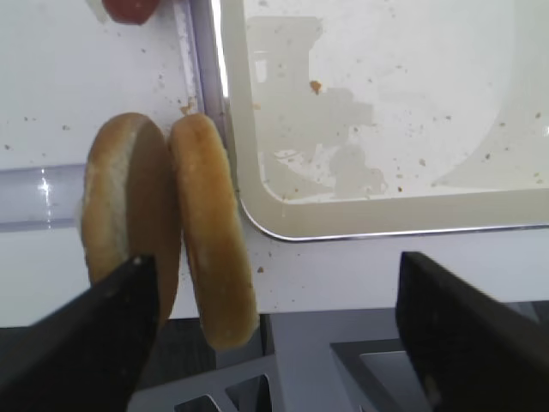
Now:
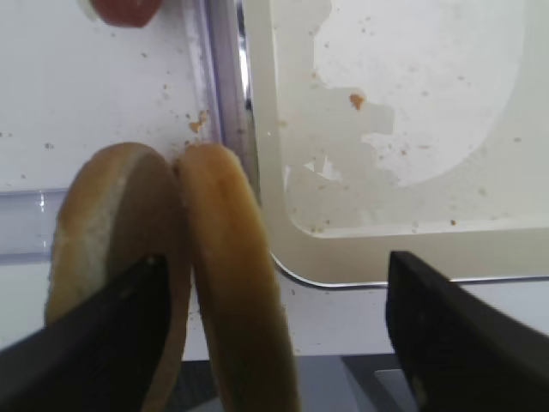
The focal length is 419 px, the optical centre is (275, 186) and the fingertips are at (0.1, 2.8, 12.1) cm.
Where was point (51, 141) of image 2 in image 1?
[66, 123]
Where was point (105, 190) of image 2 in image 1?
[121, 138]
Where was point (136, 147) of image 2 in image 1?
[141, 115]
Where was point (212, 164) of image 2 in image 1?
[192, 122]
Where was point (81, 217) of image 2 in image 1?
[107, 155]
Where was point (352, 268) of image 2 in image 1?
[316, 225]
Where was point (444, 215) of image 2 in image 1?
[393, 183]
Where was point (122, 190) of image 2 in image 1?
[134, 141]
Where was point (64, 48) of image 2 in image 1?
[77, 44]
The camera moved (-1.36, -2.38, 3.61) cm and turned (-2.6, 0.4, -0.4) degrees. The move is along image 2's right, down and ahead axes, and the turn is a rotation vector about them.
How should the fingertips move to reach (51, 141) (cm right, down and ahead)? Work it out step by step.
In image 1: (66, 123)
Lens distortion: small
Without the rotation = (66, 123) rotated by (2.6, -0.4, 0.4) degrees = (61, 102)
Shift in y = 102 − 141 = -39 px
Pixels from centre = 102 − 186 = -84 px
Depth = (focal length × move down − pixels from centre × move ahead) / shift = (419 × (-2.38) − (-84) × 3.61) / (-39) = (-997.22 − (-303.24)) / (-39) = -693.98 / (-39) = 17.8 cm
Right of the camera = (x − centre x) × depth / focal length = (51 − 275) × 17.8 / 419 = -9.5 cm
Down from the camera = (y − centre y) × depth / focal length = (141 − 186) × 17.8 / 419 = -1.9 cm
Offset = (right, down, depth) − fingertips = (-9.5, -1.9, 17.8) − (0.1, 2.8, 12.1) = (-9.6, -4.7, 5.7) cm
Is that point where the fingertips would close? no
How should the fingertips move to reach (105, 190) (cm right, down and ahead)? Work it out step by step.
In image 1: (121, 138)
Lens distortion: small
Without the rotation = (121, 138) rotated by (2.6, -0.4, 0.4) degrees = (117, 117)
Shift in y = 117 − 190 = -73 px
Pixels from centre = 117 − 186 = -69 px
Depth = (focal length × move down − pixels from centre × move ahead) / shift = (419 × (-2.38) − (-69) × 3.61) / (-73) = (-997.22 − (-249.09)) / (-73) = -748.13 / (-73) = 10.2 cm
Right of the camera = (x − centre x) × depth / focal length = (105 − 275) × 10.2 / 419 = -4.1 cm
Down from the camera = (y − centre y) × depth / focal length = (190 − 186) × 10.2 / 419 = 0.1 cm
Offset = (right, down, depth) − fingertips = (-4.1, 0.1, 10.2) − (0.1, 2.8, 12.1) = (-4.2, -2.7, -1.9) cm
Is that point where the fingertips would close? no
